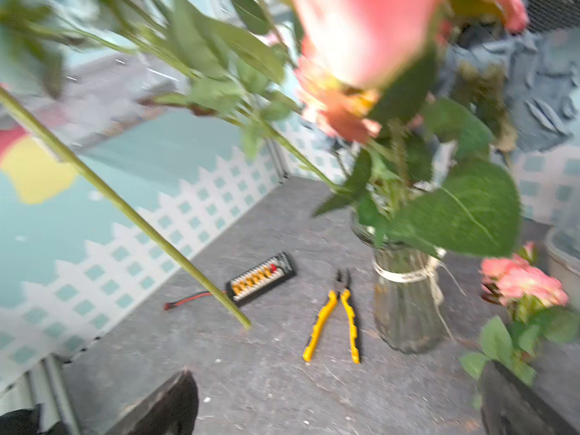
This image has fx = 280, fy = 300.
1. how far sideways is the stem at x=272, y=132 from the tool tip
About 5.8 centimeters left, I think.
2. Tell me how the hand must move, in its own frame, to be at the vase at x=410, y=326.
Move 10.2 centimeters right, 18.5 centimeters down and 22.2 centimeters forward.
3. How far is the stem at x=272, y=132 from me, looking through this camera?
It's 26.4 centimeters away.
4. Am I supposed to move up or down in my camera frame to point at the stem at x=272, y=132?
The answer is up.
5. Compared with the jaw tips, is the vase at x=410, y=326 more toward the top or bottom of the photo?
The vase at x=410, y=326 is nearer the top of the photo than the jaw tips.
